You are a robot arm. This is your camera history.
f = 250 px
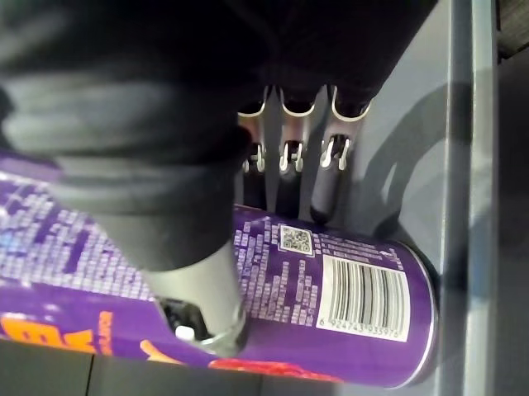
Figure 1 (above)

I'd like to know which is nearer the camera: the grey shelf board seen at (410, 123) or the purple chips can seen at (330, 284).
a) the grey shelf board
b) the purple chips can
b
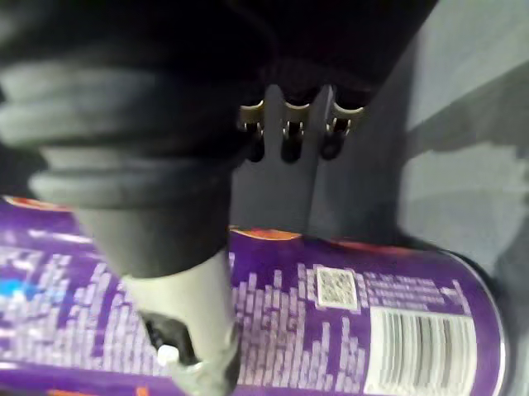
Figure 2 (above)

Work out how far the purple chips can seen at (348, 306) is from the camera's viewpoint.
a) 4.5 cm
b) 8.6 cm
b
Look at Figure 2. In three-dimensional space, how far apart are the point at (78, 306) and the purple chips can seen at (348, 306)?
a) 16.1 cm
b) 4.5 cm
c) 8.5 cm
c
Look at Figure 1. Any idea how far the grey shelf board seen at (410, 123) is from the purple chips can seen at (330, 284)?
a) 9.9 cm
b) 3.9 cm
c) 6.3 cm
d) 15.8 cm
a
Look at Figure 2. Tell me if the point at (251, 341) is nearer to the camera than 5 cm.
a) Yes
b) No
b
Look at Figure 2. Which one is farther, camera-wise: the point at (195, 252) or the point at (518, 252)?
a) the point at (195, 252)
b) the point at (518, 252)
b
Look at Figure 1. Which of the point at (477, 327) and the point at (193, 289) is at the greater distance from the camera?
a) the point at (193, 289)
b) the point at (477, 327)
b
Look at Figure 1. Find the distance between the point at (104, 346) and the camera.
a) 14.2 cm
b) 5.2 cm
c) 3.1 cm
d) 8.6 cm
d
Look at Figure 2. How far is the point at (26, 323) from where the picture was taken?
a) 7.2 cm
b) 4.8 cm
a
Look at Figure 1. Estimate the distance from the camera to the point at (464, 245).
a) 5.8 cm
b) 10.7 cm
b
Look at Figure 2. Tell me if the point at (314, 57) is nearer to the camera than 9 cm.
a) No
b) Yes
b
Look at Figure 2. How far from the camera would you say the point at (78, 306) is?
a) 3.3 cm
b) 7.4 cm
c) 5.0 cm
b
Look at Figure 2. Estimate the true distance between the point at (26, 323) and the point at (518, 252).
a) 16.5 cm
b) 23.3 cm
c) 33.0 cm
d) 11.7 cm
a
